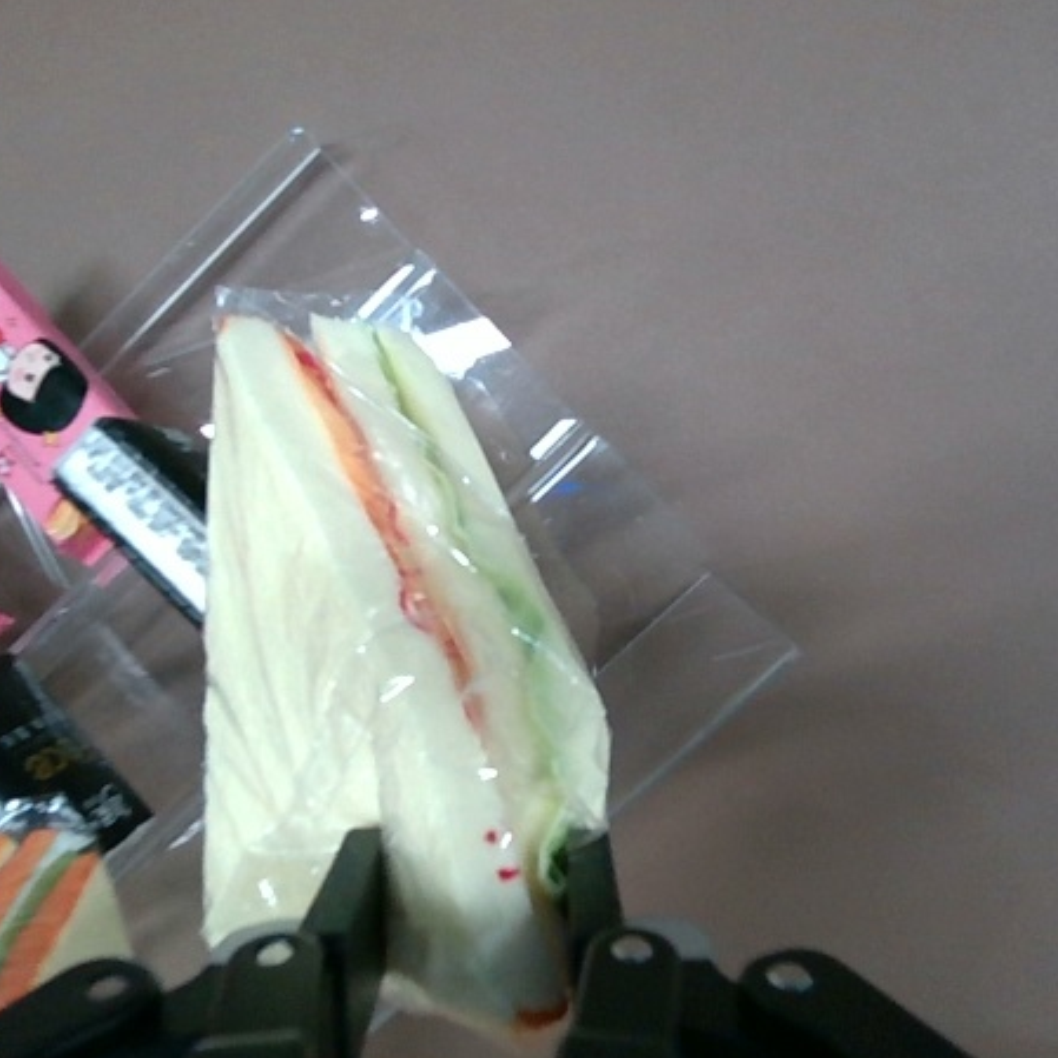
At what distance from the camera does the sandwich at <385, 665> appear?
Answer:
0.141 meters
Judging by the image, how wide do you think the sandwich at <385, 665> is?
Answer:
0.069 meters
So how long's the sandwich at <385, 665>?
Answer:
0.119 meters
